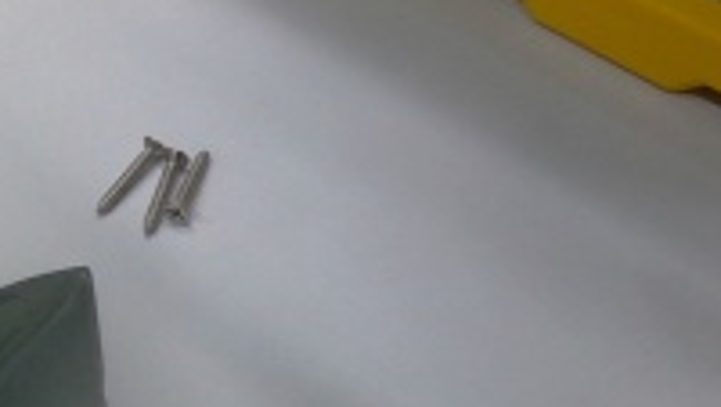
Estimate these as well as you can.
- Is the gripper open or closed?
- Can't tell from this view
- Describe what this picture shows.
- Three small silver screws lie close together on a plain white surface, with part of a grey-green object at the lower left and part of a yellow object at the upper right.
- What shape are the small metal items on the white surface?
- They are long and thin, with a pointed tip at one end and a wider head at the other.
- please estimate depth for the screws at [167, 189]
(in cm)
- 20.1 centimeters
